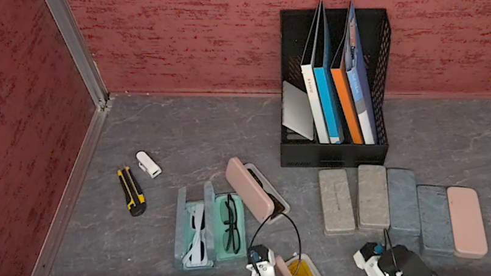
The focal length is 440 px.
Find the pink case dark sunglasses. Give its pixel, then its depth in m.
(268, 207), 0.926 m
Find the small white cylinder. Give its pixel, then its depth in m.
(147, 163), 1.053 m
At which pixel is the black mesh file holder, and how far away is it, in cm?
(299, 149), 102.9 cm
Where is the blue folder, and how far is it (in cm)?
(366, 112), 94.7 cm
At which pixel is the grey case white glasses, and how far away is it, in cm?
(194, 220), 96.1 cm
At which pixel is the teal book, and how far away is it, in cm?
(331, 112), 94.9 cm
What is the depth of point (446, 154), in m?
1.119
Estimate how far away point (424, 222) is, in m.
0.946
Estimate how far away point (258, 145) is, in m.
1.127
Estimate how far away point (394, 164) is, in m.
1.093
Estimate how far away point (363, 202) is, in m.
0.989
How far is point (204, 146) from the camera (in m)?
1.119
